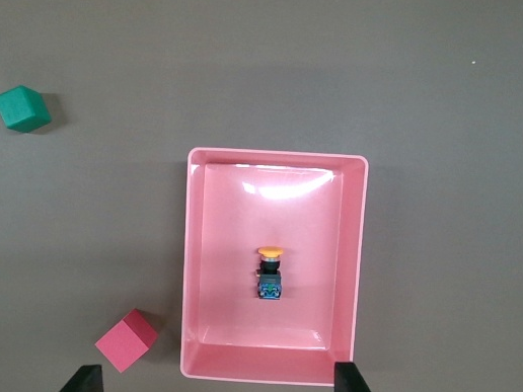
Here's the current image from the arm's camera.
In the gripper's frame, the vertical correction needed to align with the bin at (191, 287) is 3 inches down.
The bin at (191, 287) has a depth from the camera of 23 inches.
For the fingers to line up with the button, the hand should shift 2 inches right.
